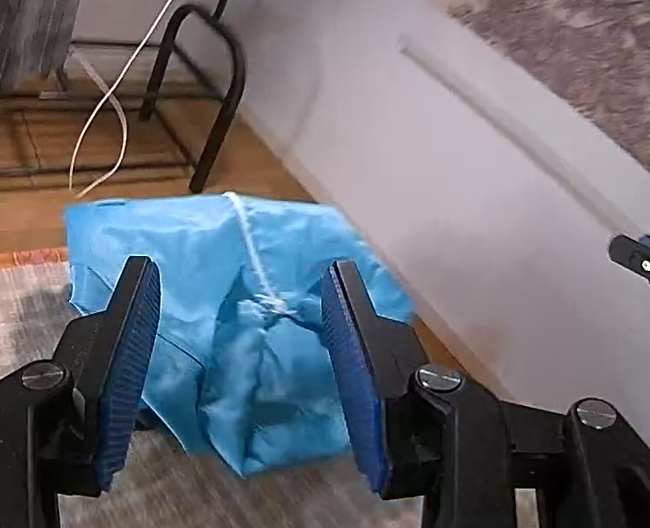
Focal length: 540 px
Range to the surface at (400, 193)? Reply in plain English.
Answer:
The surface at (400, 193) appears at a camera distance of 123.8 cm.
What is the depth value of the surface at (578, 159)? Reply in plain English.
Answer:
The range from the camera to the surface at (578, 159) is 91.9 cm.
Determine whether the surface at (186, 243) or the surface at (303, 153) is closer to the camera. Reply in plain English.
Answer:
For the surface at (186, 243) versus the surface at (303, 153), closer to the camera is the surface at (186, 243).
